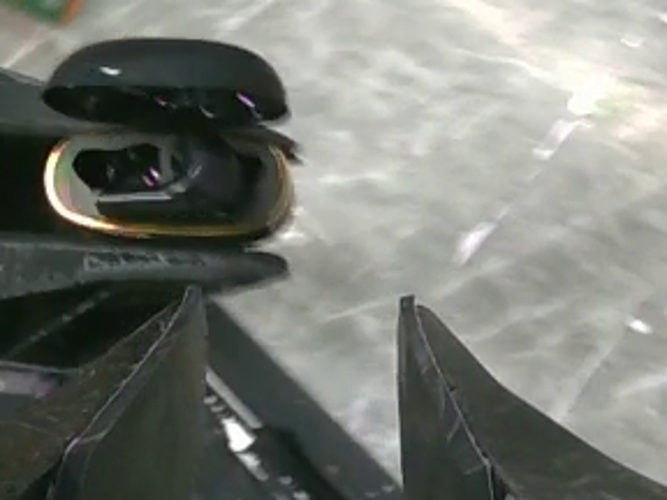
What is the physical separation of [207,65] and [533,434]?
0.395 ft

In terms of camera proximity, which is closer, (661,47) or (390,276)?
(661,47)

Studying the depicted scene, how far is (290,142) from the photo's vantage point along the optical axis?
8.37 inches

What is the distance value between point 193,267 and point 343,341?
271mm

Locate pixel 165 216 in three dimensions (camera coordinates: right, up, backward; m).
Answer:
(-0.037, 0.008, -0.202)

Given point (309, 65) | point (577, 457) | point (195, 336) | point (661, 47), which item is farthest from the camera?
point (309, 65)

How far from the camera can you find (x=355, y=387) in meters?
0.47

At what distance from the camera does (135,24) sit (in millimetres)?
554

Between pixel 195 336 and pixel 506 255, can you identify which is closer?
pixel 195 336

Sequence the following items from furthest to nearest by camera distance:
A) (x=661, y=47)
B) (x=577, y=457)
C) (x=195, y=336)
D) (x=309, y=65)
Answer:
(x=309, y=65) → (x=661, y=47) → (x=195, y=336) → (x=577, y=457)

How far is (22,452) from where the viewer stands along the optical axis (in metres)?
0.09

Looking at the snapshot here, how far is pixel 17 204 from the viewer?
0.801ft

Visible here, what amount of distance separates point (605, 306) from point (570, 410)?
0.05 meters

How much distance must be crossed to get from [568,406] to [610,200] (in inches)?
3.83

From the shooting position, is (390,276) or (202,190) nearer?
(202,190)

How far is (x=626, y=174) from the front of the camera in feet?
1.39

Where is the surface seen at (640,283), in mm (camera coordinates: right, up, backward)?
(139, -15, -415)

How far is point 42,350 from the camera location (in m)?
0.24

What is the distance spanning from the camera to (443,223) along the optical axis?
1.502ft

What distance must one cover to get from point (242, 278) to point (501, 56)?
11.01 inches

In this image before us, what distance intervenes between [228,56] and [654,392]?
0.962 feet

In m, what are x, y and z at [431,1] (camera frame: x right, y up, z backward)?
(0.051, 0.131, -0.472)

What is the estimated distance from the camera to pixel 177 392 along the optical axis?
12.3cm
